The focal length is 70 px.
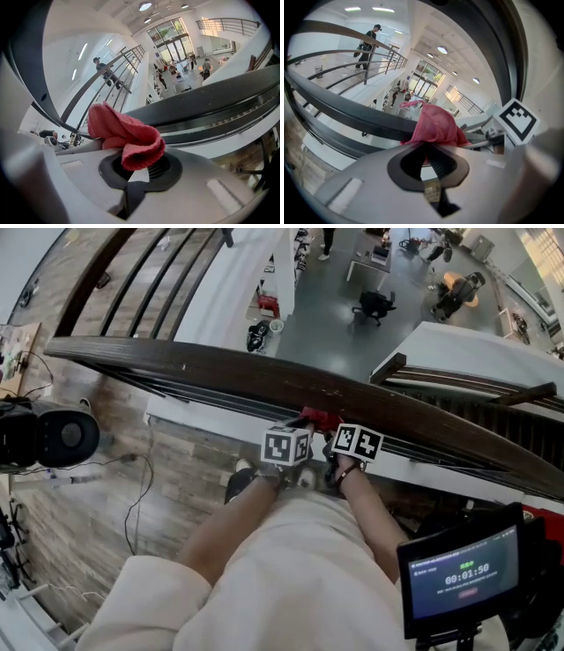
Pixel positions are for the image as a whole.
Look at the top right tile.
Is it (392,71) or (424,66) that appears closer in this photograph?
(392,71)

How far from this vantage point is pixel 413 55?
5144 millimetres

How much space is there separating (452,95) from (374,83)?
689.0 centimetres

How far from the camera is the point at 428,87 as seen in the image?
25.338 ft

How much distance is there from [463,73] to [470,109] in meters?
3.962

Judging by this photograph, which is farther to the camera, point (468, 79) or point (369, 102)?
point (468, 79)

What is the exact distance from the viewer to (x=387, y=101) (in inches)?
150.78

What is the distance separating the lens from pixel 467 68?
467.3cm

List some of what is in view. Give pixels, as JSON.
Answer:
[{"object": "person", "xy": [371, 34]}]

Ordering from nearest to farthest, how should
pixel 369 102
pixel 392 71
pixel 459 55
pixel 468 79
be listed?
pixel 369 102, pixel 392 71, pixel 459 55, pixel 468 79

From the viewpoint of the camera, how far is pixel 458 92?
6.116 meters

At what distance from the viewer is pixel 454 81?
7.244m

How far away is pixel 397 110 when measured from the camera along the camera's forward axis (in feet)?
15.050

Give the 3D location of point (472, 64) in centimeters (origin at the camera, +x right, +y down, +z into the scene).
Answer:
(359.8, -325.1, 369.3)

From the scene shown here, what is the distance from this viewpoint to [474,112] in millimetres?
4245

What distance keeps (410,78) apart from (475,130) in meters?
7.162

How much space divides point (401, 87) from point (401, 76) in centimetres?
108.5

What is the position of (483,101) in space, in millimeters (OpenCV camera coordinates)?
(4460, -460, 3853)
